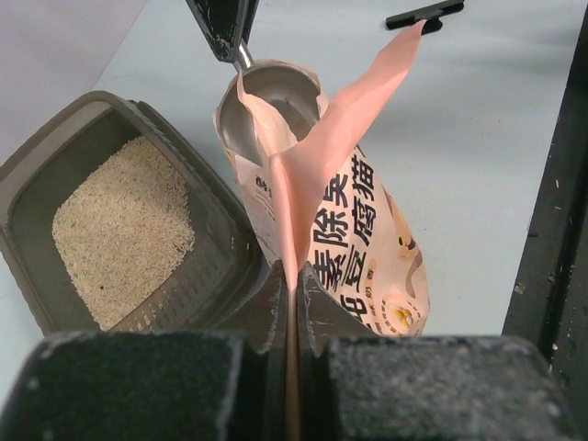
pixel (135,256) depth estimate = 0.474 m
distance between pixel (321,316) and pixel (14,81) = 0.653 m
pixel (321,316) camera range = 0.092 m
pixel (14,81) or pixel (133,51) in front = pixel (14,81)
pixel (303,308) vs pixel (38,136) farther = pixel (38,136)
